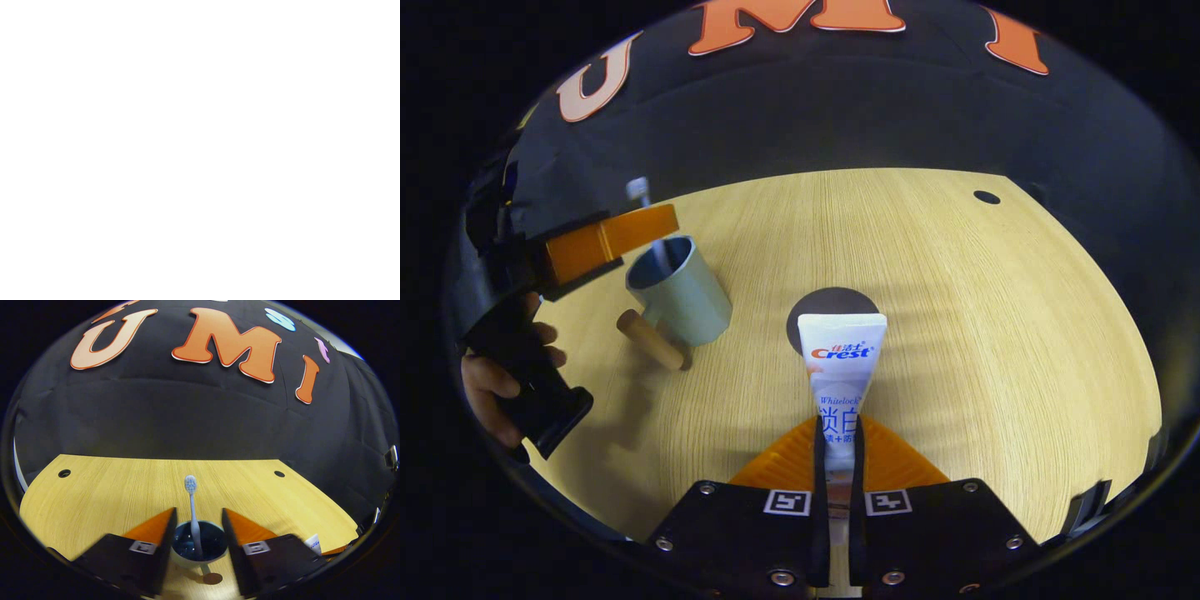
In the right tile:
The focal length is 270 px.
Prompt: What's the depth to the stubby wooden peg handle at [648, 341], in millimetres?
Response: Depth: 199 mm.

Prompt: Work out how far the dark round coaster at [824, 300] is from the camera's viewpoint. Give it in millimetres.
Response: Estimated at 282 mm.

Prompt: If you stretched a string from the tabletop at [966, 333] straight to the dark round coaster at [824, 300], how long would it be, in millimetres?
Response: Roughly 153 mm.

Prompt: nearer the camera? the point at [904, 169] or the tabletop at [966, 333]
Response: Should be the tabletop at [966, 333].

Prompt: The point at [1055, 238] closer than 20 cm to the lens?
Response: No

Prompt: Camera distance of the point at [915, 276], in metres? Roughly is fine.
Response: It's about 0.29 m away.

